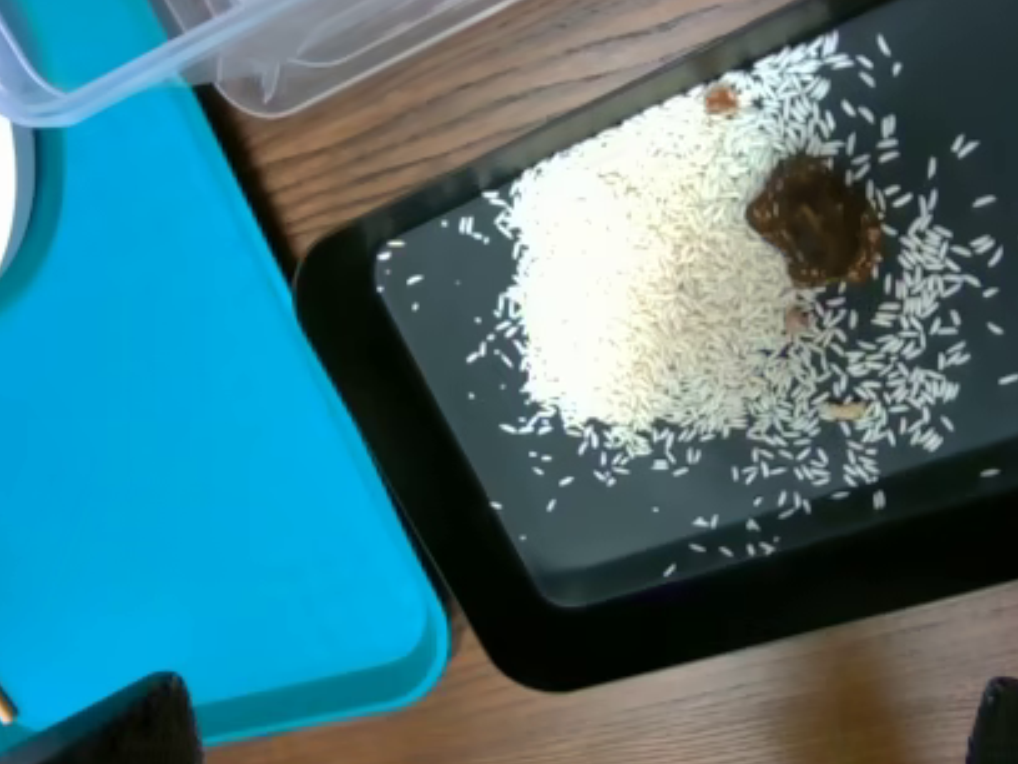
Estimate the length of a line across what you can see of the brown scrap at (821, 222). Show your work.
Actual size: about 2.8 cm
Edge pixels: (783, 252), (861, 193)
Apparent size = sqrt((861 - 783)^2 + (252 - 193)^2) = 98 px
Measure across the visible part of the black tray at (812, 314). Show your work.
Actual size: about 19.7 cm
Edge pixels: (740, 33), (888, 611)
Apparent size = sqrt((888 - 740)^2 + (611 - 33)^2) = 597 px
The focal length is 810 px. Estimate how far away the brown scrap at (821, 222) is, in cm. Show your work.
Distance = focal length * actual size / apparent size = 810 * 2.8 / 98 = 23.1 cm
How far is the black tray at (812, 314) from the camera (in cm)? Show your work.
Distance = focal length * actual size / apparent size = 810 * 19.7 / 597 = 26.7 cm
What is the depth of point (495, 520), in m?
0.327
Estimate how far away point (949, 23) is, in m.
0.233
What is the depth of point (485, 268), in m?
0.287
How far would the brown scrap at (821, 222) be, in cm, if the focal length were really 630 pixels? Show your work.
Distance = focal length * actual size / apparent size = 630 * 2.8 / 98 = 18.0 cm
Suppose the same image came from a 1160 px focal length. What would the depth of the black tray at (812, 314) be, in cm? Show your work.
Distance = focal length * actual size / apparent size = 1160 * 19.7 / 597 = 38.3 cm
